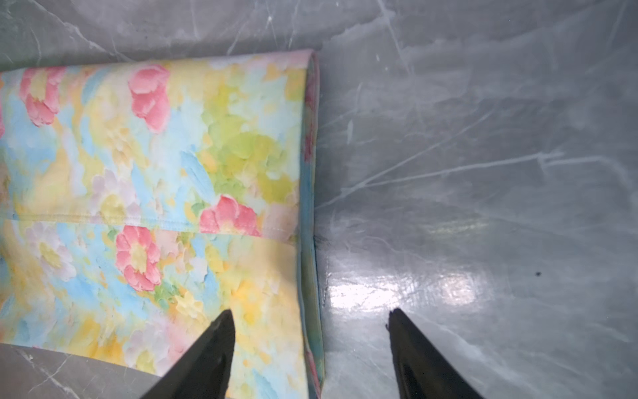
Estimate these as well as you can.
The spot at [524, 99] and the spot at [464, 357]: how much farther off is the second one? Say it as you would aloud. Twenty-three millimetres
How far from the camera would you say the spot at [376, 286] is? Say it as you would aloud. One hundred thirty millimetres
Which one's nearer, the spot at [406, 103] or the spot at [134, 350]? The spot at [406, 103]
If I drew a straight line from the spot at [178, 33] to the spot at [524, 99], how long would it be? Say it as you would aloud. One hundred ninety-two millimetres
Tell me the distance between the camera and the spot at [71, 165]. Say it as you would aloud. One hundred fifty-three millimetres
distance camera the spot at [178, 33]
Say it as you would aloud. One hundred forty-two millimetres
Length of the straight line joining the spot at [134, 350] and the spot at [406, 103]? Say it as you would aloud. Two hundred forty-seven millimetres
